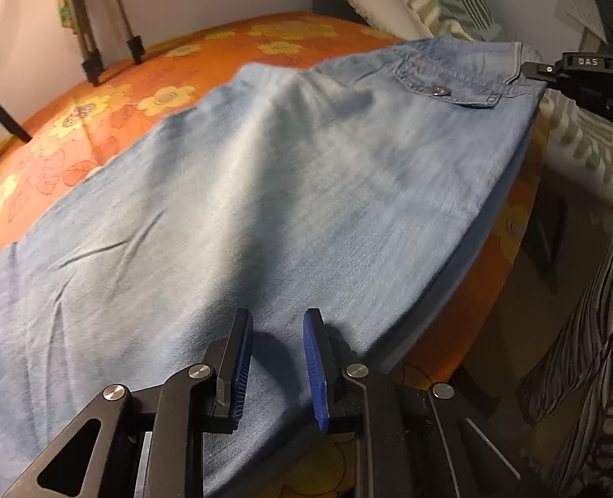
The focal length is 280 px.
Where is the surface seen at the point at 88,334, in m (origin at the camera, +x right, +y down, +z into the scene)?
(-0.109, 0.045, 0.108)

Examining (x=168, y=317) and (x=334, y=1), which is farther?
(x=334, y=1)

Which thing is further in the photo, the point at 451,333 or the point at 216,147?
the point at 216,147

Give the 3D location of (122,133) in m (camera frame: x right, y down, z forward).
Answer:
(-0.175, -0.112, 0.213)

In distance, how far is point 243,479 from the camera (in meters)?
0.084

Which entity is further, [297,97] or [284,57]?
[284,57]

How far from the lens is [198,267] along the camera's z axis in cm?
13.2

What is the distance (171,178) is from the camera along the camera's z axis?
16.9cm

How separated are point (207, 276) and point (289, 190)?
0.223 ft

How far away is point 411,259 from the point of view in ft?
0.443

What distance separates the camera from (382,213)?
154mm

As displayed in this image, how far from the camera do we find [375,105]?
0.214m

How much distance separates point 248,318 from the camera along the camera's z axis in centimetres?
10.6

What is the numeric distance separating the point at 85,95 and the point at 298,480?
1.618ft

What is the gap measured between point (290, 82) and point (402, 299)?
0.623 feet

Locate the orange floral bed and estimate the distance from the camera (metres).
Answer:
[108, 90], 0.273 metres

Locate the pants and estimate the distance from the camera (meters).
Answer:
(283, 195), 0.158 meters

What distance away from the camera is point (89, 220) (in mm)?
146

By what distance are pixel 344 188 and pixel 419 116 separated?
114 mm
